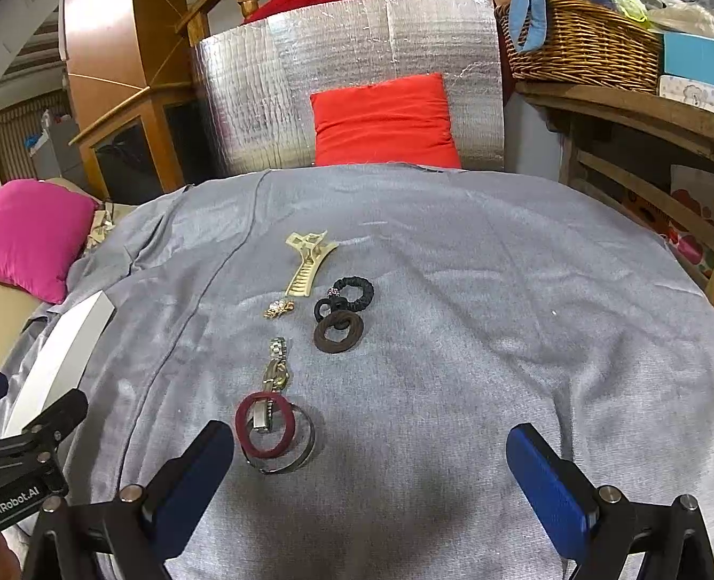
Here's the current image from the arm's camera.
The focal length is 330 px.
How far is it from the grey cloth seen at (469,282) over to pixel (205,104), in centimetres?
111.3 centimetres
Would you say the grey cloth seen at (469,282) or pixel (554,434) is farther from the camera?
The grey cloth seen at (469,282)
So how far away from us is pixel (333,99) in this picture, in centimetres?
89.6 centimetres
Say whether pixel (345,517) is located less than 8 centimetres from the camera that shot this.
No
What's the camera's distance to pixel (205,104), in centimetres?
94.9 centimetres
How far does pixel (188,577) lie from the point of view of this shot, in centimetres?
13.4 centimetres
